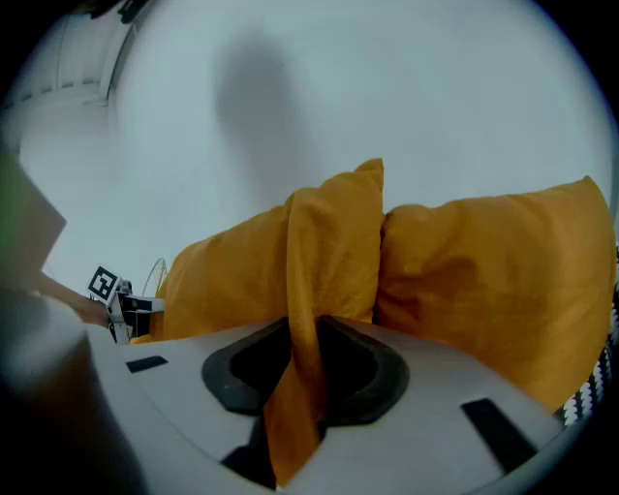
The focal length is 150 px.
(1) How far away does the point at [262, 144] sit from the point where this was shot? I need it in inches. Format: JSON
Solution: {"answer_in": 10.7}
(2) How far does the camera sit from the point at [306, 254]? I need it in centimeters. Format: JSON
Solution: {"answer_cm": 10.1}
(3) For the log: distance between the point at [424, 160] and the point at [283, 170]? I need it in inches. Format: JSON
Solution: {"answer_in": 10.8}
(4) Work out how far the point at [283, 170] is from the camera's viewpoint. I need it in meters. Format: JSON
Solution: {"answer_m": 0.287}
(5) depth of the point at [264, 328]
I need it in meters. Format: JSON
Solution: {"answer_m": 0.083}
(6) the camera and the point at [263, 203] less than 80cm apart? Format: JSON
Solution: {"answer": true}
